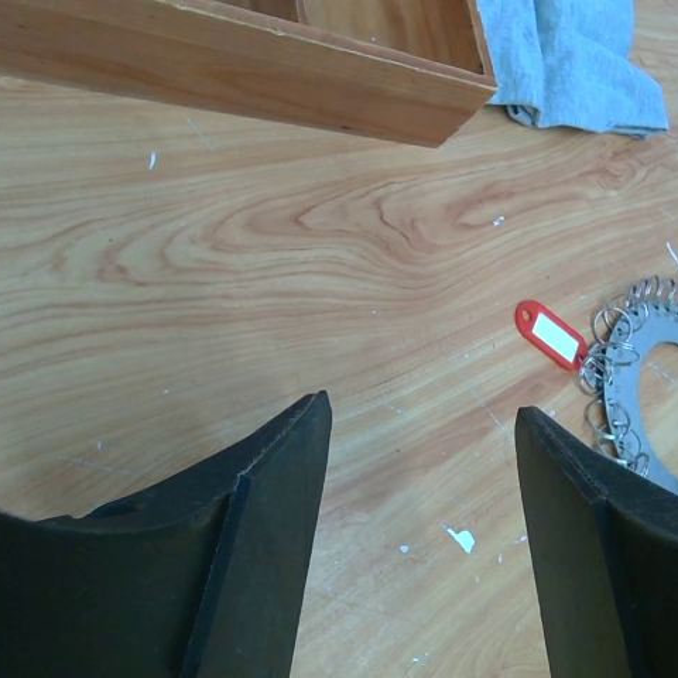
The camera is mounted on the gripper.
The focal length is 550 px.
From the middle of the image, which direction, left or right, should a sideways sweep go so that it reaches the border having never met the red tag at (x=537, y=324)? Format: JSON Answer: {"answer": "left"}
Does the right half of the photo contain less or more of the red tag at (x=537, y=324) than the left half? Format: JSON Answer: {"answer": "more"}
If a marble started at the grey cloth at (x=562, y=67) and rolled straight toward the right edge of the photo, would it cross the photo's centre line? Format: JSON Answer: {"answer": "no"}
